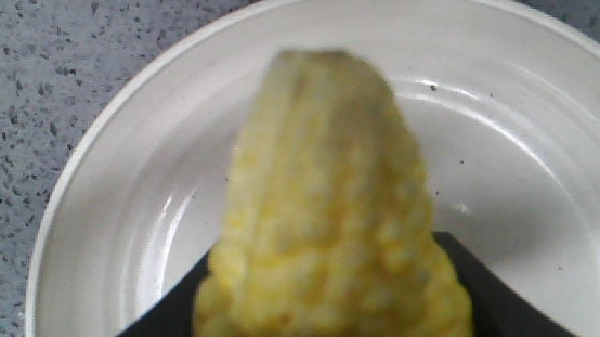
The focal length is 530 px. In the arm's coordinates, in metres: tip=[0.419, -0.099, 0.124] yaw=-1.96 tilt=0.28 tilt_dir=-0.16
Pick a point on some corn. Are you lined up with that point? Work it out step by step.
Corn: at (333, 311)
Going straight down, the gripper lands at: (332, 269)
Gap right in the image ~ 0.002 m
Gap up in the image ~ 0.011 m (measured in the arm's xy plane; from this camera angle, the point appears below the landing spot)
Image right, in the arm's axes = (cos(yaw), sin(yaw)) = (cos(-1.96), sin(-1.96)) = (-0.379, -0.925)
Image up, in the arm's axes = (-sin(yaw), cos(yaw)) = (0.925, -0.379)
Move = gap right * image right + gap up * image up = 0.002 * (-0.379, -0.925) + 0.011 * (0.925, -0.379) = (0.009, -0.006) m
Target = tip + move = (0.419, -0.099) + (0.009, -0.006) = (0.428, -0.105) m
Distance to move = sqrt(0.009**2 + (-0.006)**2) = 0.011 m
Lined up (within 0.02 m)? 0.011 < 0.02, so yes
